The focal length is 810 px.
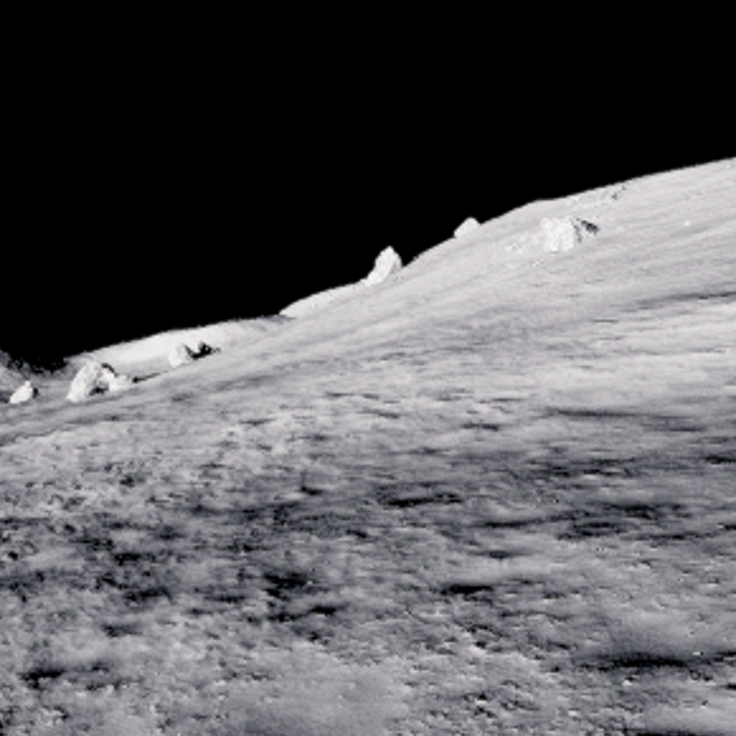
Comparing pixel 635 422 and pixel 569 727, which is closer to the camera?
pixel 569 727

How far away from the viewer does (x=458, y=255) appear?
2666 inches

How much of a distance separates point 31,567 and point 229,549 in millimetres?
3522

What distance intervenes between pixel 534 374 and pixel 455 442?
677 centimetres

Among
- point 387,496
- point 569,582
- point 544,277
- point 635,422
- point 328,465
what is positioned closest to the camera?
point 569,582

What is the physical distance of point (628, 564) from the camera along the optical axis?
8133 millimetres

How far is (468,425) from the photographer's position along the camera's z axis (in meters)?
17.8

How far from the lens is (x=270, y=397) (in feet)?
100

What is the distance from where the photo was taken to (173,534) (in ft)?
42.5

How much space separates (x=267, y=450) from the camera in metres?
19.7

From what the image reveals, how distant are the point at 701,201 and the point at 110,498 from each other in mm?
44581

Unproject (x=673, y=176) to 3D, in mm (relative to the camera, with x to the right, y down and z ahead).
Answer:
(21910, -14201, 61674)

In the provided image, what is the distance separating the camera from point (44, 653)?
834 cm

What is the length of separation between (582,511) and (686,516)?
123 cm

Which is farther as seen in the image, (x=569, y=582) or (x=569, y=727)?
(x=569, y=582)

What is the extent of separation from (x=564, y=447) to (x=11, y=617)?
876cm

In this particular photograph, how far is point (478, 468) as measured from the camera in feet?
44.9

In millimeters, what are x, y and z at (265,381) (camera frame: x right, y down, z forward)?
(-4855, 584, 37090)

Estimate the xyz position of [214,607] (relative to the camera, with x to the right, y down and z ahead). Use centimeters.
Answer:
(-170, 256, 891)

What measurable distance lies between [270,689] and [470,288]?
1883 inches

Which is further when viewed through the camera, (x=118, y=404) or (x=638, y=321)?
(x=118, y=404)

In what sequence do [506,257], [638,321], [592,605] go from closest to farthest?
1. [592,605]
2. [638,321]
3. [506,257]

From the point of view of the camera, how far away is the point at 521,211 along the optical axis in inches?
2900
